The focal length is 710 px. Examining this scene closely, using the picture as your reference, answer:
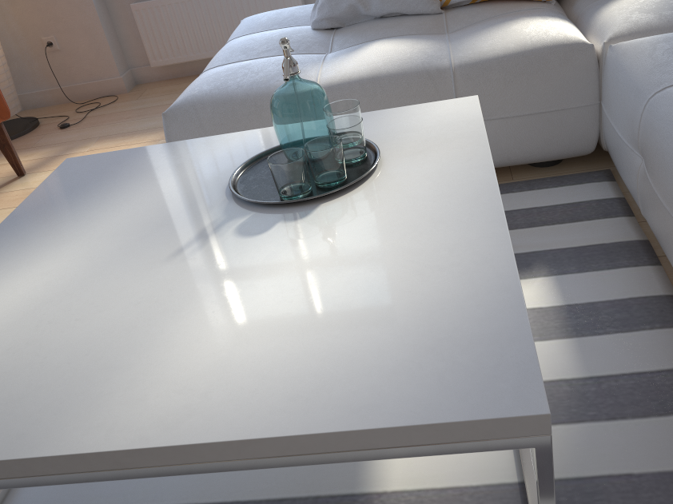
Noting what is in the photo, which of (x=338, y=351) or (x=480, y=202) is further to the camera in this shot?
(x=480, y=202)

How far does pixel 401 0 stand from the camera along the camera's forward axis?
2561 millimetres

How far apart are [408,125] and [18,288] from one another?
889 millimetres

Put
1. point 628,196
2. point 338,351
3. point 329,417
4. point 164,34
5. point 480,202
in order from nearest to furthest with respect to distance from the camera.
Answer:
point 329,417 → point 338,351 → point 480,202 → point 628,196 → point 164,34

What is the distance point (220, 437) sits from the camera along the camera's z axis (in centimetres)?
87

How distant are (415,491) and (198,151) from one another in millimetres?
967

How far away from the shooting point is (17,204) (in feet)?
9.69

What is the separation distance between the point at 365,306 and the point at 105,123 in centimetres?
302

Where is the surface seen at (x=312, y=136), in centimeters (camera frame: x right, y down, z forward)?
(-5, -24, 151)

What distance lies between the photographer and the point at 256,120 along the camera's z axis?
2.21 metres

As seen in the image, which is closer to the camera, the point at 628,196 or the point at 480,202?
the point at 480,202

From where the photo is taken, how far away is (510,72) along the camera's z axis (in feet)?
6.76

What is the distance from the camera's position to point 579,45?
2.03m

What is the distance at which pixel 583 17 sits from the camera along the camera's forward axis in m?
2.28

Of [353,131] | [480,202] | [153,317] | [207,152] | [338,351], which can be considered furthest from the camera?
[207,152]

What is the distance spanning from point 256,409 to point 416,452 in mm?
211

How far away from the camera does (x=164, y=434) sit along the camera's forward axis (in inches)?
35.3

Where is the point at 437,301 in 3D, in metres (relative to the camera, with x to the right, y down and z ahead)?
(0.15, 0.07, 1.02)

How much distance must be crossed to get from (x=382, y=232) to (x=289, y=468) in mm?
515

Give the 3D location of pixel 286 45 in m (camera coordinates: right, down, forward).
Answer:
(-0.10, -0.42, 1.47)

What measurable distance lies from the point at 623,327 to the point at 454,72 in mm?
934

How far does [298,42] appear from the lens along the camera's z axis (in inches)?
102

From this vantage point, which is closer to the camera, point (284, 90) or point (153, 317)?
point (153, 317)
